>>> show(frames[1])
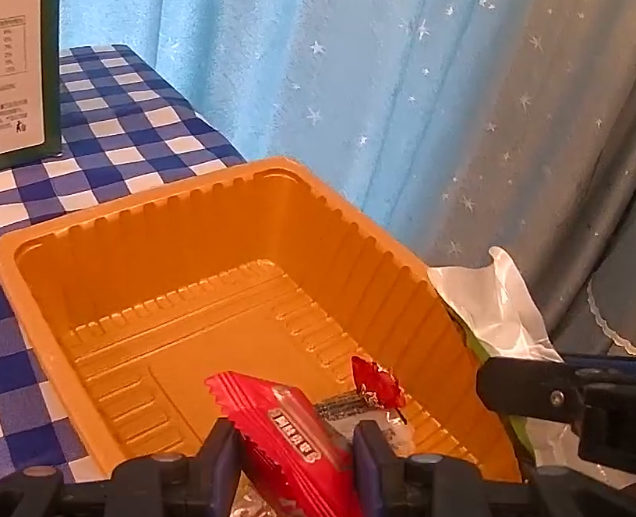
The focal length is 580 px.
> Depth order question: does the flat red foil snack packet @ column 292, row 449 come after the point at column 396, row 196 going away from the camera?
Nope
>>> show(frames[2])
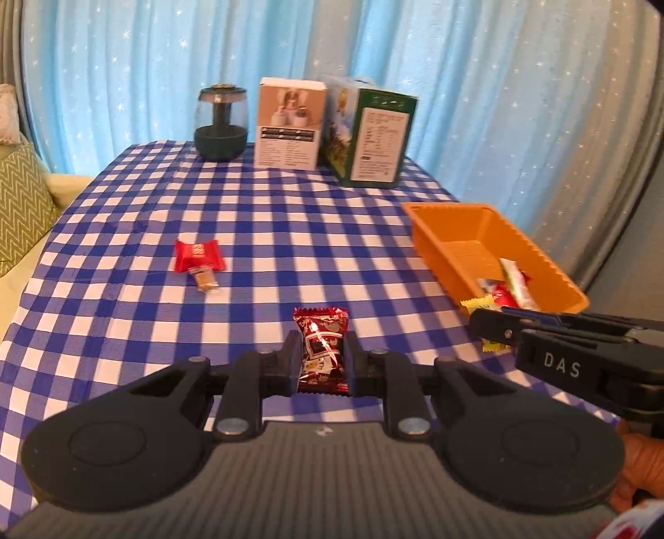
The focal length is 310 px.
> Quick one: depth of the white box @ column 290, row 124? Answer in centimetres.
57.4
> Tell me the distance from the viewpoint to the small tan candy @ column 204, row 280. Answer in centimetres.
34.0
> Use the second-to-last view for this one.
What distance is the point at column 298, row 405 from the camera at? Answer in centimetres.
14.5
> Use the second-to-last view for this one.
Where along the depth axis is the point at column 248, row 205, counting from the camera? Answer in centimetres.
38.0
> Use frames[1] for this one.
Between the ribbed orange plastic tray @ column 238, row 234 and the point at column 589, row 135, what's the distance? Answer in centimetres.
85.3
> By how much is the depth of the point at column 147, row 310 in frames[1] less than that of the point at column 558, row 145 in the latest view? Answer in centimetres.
44.9
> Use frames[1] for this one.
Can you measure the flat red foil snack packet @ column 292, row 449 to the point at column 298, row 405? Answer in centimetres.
1.4
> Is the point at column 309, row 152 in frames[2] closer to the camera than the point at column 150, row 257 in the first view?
Nope
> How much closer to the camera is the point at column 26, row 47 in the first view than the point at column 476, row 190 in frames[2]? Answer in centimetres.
54.9
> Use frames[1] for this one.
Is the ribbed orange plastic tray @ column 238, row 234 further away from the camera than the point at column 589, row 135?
Nope
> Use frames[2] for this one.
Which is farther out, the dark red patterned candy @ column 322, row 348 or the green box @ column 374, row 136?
green box
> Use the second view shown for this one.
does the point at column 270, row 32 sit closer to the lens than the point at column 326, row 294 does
Nope
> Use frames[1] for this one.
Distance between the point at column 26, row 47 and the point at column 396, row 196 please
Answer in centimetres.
79.4
